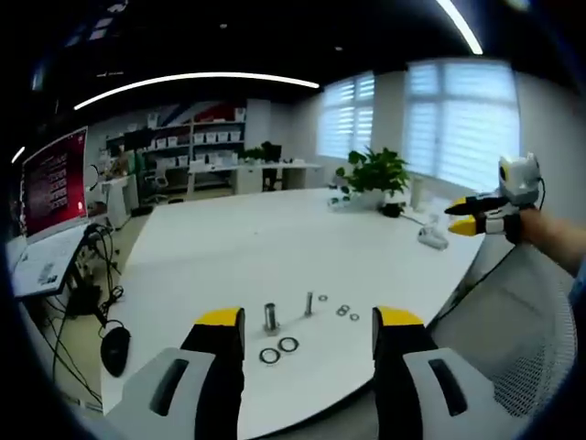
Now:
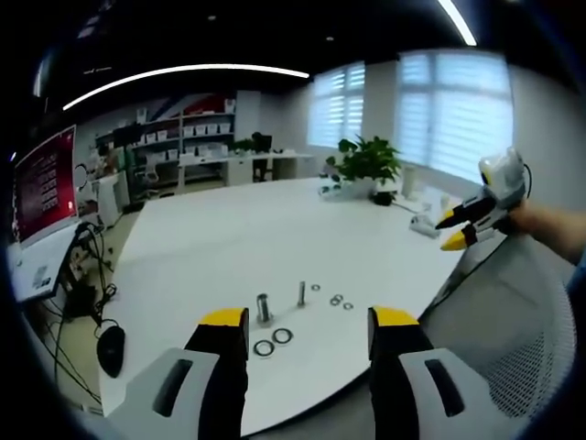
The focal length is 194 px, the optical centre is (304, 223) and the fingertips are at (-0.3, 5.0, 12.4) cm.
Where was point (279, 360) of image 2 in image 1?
[285, 368]
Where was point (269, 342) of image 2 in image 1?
[274, 350]
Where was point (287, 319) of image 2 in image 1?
[293, 328]
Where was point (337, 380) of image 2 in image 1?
[342, 388]
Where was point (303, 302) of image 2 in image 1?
[310, 311]
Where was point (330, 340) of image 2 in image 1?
[335, 349]
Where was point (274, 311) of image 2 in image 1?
[281, 320]
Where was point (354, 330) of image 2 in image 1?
[360, 340]
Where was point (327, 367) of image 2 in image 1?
[332, 375]
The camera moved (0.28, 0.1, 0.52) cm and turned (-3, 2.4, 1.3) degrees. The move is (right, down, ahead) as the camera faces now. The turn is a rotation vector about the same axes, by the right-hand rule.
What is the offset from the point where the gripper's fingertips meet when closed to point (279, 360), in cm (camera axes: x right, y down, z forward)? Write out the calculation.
Match in image 1: (285, 368)
Lens distortion: too large to triangulate
Estimated depth ≈ 24.7 cm
Right of the camera ≈ -3.9 cm
Down from the camera ≈ 21.6 cm
From the fingertips = (right, down, depth) − fingertips = (-3.9, 21.6, 24.7) − (-0.3, 5.0, 12.4) = (-3.6, 16.6, 12.3) cm
Would closing now pinch that exact spot? no
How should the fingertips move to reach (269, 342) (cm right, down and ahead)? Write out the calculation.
Match in image 1: (274, 350)
Lens distortion: too large to triangulate
Estimated depth ≈ 27.9 cm
Right of the camera ≈ -6.0 cm
Down from the camera ≈ 20.0 cm
From the fingertips = (right, down, depth) − fingertips = (-6.0, 20.0, 27.9) − (-0.3, 5.0, 12.4) = (-5.7, 15.0, 15.5) cm
Would closing now pinch that exact spot? no
